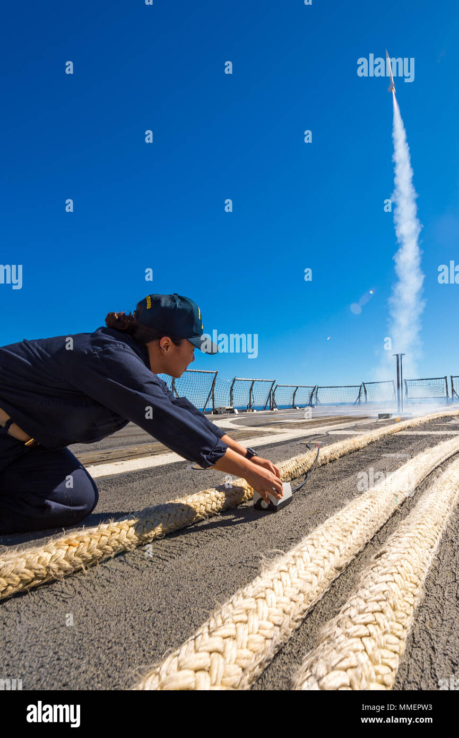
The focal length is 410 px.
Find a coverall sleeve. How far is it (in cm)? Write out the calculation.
Position in the image: (145, 403)
Edge pixels: (83, 357), (219, 457)
Apparent size = sqrt((219 - 83)**2 + (457 - 357)**2) = 169 px
True size ~ 44.0 cm
Distance from the camera = focal length * true size / apparent size = 410 * 44.0 / 169 = 106.7 cm
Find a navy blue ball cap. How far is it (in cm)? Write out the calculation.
Position in the image: (175, 319)
Edge pixels: (141, 300), (217, 349)
Apparent size = sqrt((217 - 141)**2 + (349 - 300)**2) = 90 px
True size ~ 27.2 cm
Distance from the camera = focal length * true size / apparent size = 410 * 27.2 / 90 = 123.9 cm
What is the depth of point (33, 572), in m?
0.866
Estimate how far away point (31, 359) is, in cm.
114.7
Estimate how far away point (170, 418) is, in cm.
106.5
